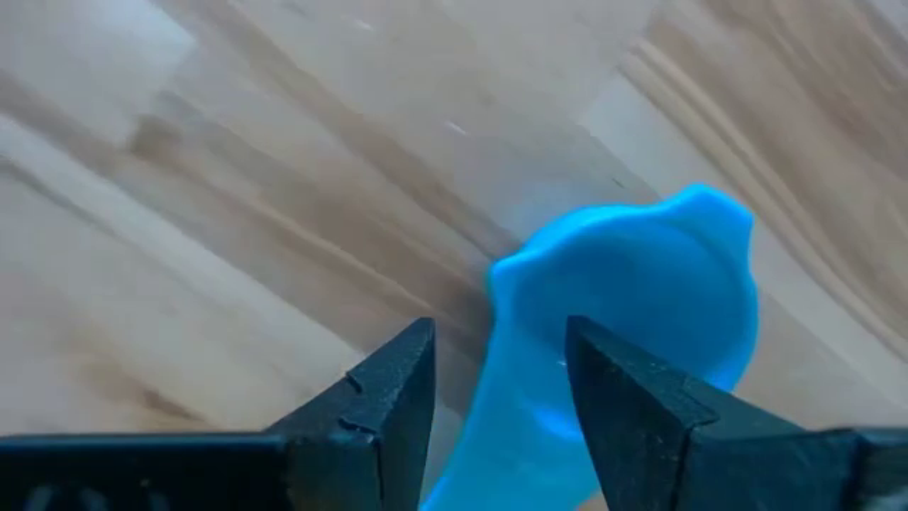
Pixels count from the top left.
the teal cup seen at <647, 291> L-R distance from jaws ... right: 1.3 inches
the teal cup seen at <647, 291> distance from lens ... 4.2 inches
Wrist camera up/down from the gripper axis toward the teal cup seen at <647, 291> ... up
